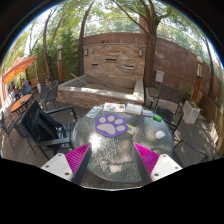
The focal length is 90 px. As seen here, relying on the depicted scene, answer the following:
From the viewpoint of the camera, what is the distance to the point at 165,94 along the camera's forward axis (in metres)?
1.423

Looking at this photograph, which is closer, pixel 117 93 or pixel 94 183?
pixel 94 183

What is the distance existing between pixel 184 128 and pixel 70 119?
2.831 meters

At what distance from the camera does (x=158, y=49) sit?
235.1cm

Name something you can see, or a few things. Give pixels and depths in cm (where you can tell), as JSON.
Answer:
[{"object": "white planter", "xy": [190, 112]}, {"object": "round glass table", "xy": [110, 150]}, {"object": "black chair", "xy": [53, 142], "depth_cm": 59.2}, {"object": "brick wall", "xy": [115, 60], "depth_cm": 297.0}]

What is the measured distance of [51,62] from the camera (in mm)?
2975

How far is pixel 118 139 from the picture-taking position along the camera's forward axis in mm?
564

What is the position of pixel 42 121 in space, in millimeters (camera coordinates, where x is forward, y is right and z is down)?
(620, -654, 92)

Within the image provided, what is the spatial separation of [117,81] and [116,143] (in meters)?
3.223

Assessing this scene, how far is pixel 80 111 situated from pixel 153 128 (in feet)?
6.065

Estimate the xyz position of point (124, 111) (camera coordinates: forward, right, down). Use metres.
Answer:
(0.834, 0.119, -0.002)

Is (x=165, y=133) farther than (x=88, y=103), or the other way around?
(x=88, y=103)

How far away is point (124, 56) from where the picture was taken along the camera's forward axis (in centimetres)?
278.4

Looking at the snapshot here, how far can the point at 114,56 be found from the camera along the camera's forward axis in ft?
9.491

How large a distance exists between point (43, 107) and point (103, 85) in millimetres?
2487

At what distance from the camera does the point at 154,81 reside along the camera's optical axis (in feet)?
10.205

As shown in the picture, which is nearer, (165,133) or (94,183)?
(165,133)

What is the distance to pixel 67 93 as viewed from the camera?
7.049 ft
